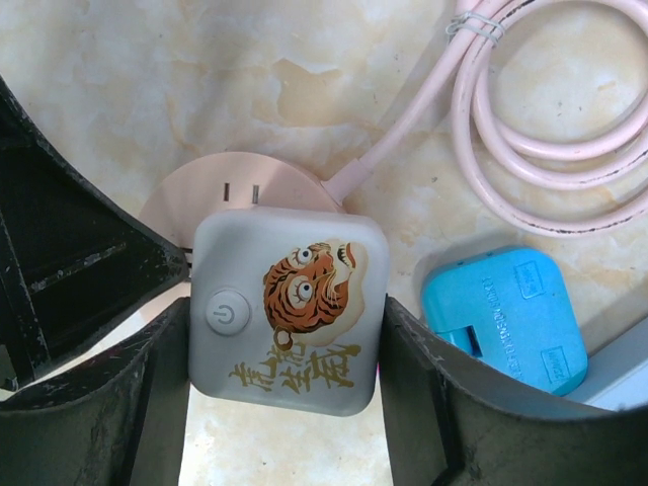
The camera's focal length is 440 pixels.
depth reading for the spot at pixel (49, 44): 8.4 inches.
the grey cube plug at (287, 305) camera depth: 4.8 inches.
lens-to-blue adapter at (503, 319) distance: 7.3 inches.
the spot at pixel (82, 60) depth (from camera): 8.4 inches.
